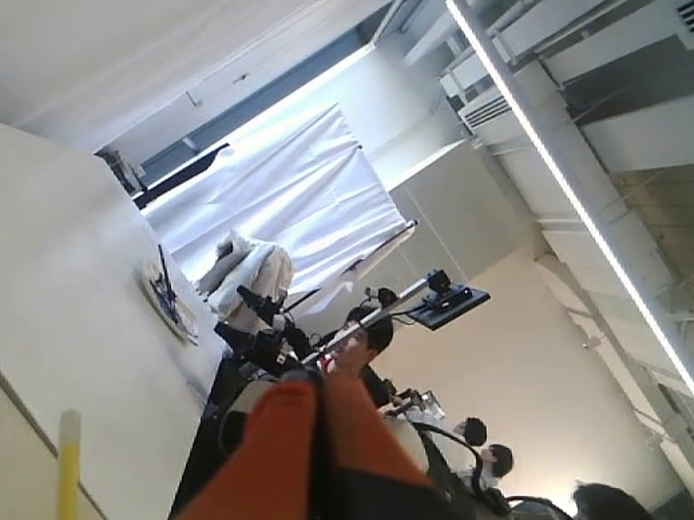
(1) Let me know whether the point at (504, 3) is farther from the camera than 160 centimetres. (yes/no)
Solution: Yes.
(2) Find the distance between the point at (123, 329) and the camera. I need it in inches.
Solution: 49.7 inches.
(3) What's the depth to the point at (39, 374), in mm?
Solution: 821 millimetres.
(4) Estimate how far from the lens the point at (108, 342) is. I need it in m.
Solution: 1.137 metres.
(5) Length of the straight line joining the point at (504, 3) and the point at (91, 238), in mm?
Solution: 3136 millimetres.
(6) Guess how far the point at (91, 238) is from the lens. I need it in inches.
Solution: 57.8 inches.
